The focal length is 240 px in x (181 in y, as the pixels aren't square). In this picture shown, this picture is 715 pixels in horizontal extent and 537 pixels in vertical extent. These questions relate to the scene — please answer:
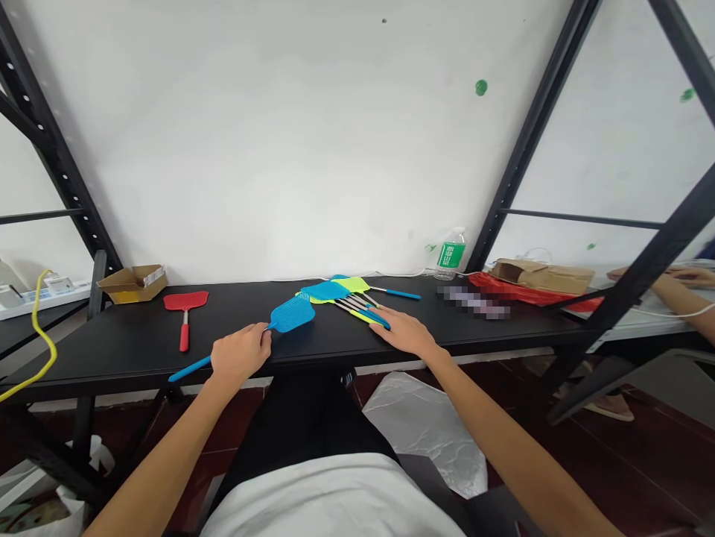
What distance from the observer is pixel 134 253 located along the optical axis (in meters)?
0.60

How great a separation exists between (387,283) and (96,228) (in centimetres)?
87.9

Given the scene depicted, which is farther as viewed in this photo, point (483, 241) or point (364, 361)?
point (483, 241)

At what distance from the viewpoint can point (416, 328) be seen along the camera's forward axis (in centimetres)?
48.5

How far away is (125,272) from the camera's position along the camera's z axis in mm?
578

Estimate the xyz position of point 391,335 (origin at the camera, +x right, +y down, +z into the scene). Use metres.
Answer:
(0.062, 0.173, 0.474)

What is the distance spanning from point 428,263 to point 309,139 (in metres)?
0.63

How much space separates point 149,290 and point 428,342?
0.68 m

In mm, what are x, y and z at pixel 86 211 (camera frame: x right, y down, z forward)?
(-638, -179, 470)

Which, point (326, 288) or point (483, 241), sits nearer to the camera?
point (326, 288)

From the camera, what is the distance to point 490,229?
0.87 metres

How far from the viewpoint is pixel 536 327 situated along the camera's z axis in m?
0.69

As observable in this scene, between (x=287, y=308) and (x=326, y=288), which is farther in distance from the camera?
(x=326, y=288)

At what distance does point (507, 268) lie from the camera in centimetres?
84.9

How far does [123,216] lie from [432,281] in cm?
96.8

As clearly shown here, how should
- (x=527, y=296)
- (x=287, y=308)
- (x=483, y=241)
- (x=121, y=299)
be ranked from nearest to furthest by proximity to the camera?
(x=287, y=308)
(x=121, y=299)
(x=527, y=296)
(x=483, y=241)

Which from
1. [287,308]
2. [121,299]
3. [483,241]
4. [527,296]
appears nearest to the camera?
[287,308]

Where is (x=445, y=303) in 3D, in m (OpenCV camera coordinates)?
(0.262, 0.142, 0.774)

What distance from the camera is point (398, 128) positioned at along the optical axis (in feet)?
2.17

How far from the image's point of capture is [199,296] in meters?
0.58

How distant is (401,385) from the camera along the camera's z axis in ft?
3.79

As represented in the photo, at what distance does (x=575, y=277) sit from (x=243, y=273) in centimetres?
90.4

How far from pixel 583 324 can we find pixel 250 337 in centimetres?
74.8
